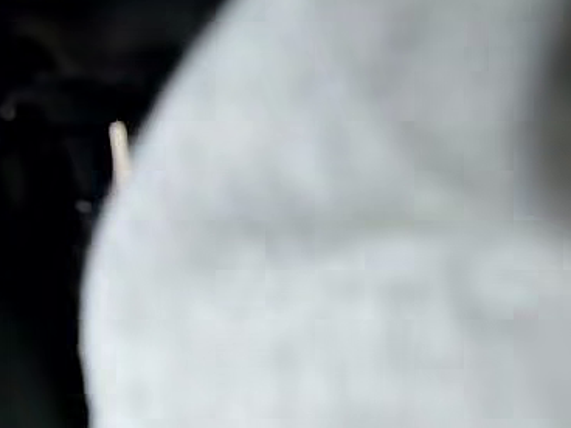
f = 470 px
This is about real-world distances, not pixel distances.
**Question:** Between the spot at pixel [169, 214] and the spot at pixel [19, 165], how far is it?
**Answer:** 2.0 centimeters.

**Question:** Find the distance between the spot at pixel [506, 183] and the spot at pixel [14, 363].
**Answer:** 7.9 centimeters.

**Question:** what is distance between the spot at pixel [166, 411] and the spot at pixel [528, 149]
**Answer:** 6.9 centimeters.

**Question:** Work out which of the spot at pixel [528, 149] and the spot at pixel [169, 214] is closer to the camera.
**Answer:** The spot at pixel [169, 214].

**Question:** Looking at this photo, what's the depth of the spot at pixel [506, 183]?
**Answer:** 8.1 centimeters.

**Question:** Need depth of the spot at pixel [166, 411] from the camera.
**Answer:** 6.2 centimeters.

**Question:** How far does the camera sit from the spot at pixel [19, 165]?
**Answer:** 5.6 centimeters.

